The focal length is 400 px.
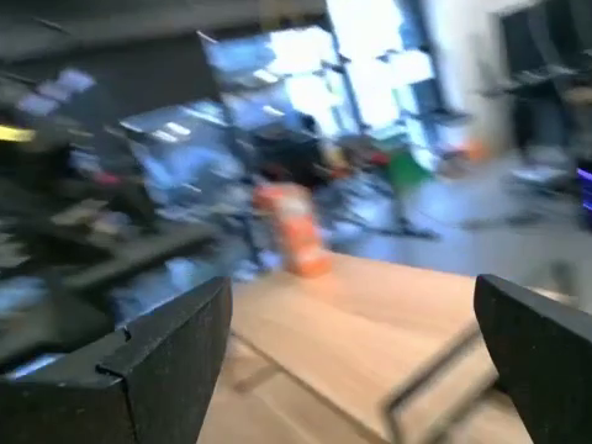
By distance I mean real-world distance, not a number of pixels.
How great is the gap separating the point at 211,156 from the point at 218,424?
313.7 cm

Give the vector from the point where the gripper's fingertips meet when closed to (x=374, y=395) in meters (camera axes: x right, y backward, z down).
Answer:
(0.039, -0.173, 0.105)

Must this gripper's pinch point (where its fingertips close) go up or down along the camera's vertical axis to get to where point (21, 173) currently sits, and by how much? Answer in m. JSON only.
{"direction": "up", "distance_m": 0.067}

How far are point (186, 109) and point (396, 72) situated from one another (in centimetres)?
222.4

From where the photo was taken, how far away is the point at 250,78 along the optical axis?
3624mm

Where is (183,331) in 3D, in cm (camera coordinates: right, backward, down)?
(-2.2, -7.9, 2.1)

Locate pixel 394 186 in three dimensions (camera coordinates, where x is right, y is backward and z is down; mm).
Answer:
(913, -3666, -326)

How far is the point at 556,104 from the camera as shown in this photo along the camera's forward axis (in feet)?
11.59

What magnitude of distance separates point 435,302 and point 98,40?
3.50 meters

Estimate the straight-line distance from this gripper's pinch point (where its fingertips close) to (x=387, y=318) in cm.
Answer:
28.3

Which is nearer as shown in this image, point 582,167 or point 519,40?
point 582,167

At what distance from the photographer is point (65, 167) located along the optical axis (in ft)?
1.36

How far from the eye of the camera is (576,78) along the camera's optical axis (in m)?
3.16

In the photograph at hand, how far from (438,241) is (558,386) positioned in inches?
125.04

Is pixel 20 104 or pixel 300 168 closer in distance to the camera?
pixel 20 104

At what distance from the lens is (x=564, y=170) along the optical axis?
328.2cm

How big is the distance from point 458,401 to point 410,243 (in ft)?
9.95

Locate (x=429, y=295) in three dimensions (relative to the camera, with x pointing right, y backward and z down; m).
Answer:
(0.132, -0.387, 0.072)

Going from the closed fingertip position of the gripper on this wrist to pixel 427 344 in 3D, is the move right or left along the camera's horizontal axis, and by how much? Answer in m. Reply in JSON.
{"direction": "right", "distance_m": 0.088}

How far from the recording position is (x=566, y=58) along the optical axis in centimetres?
317.1

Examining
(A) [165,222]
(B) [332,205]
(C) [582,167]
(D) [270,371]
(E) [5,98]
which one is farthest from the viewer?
(B) [332,205]

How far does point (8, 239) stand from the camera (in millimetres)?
367

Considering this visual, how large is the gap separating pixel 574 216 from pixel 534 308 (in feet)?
10.70

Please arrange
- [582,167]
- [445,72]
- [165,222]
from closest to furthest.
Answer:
[165,222] < [582,167] < [445,72]

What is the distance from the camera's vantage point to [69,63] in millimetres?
3052

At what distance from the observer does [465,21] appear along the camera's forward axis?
382.5 centimetres

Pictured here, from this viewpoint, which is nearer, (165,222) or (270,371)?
(270,371)
